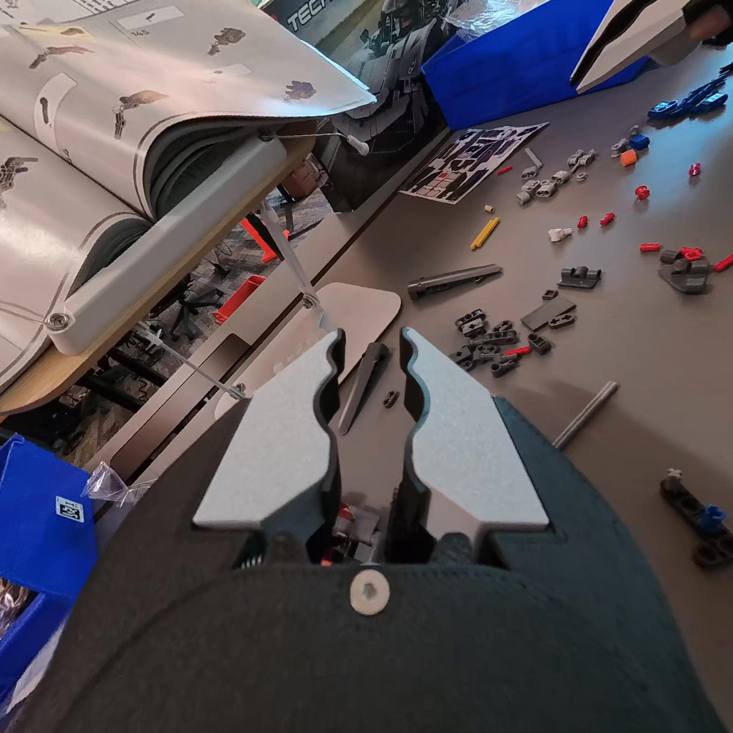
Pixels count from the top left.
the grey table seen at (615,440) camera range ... 16.6 centimeters
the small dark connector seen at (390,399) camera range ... 25.8 centimeters
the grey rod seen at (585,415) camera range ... 17.5 centimeters
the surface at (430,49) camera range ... 51.6 centimeters
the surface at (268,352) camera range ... 41.9 centimeters
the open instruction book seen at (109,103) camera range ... 20.1 centimeters
